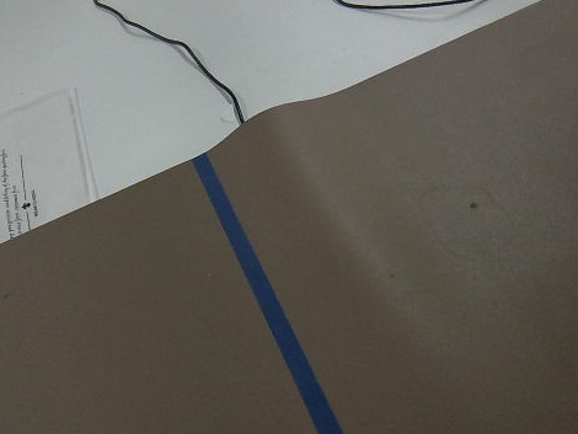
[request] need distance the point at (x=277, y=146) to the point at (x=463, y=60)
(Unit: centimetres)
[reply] ~13.1cm
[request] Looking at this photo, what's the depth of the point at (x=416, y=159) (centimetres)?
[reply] 33.0cm.
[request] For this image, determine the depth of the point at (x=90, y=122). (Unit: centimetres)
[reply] About 55.0cm.
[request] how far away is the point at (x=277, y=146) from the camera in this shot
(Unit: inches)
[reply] I'd estimate 13.7in.
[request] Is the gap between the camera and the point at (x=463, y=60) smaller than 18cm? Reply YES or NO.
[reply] NO
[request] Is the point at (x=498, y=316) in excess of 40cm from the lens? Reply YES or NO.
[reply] NO
